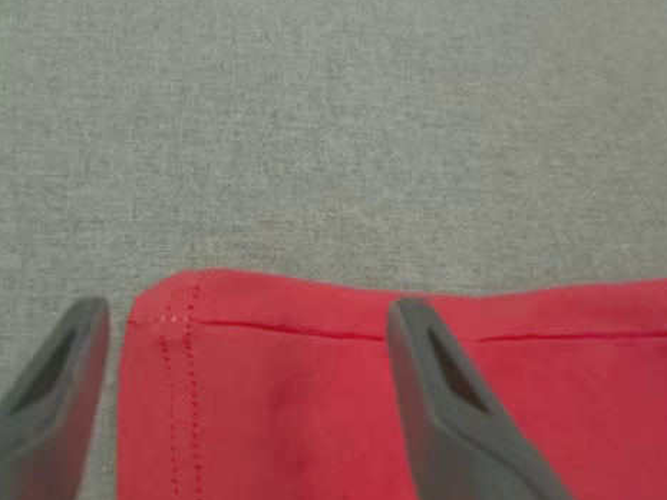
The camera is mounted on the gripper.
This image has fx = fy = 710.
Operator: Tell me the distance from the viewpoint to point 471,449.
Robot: Point 471,449 sits 7.9 cm from the camera.
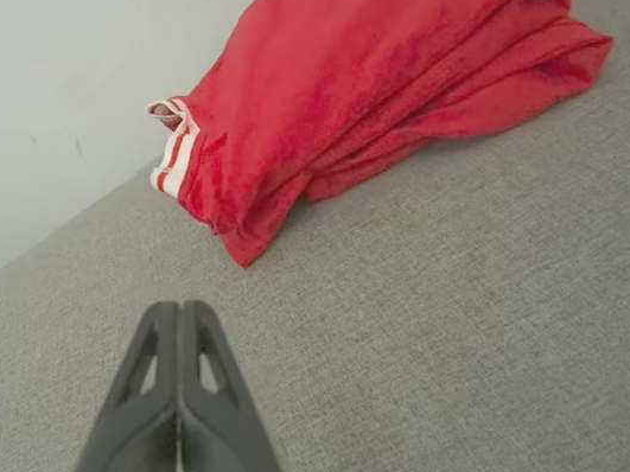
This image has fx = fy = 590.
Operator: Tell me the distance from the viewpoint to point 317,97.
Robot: Point 317,97 sits 26.6 cm from the camera.
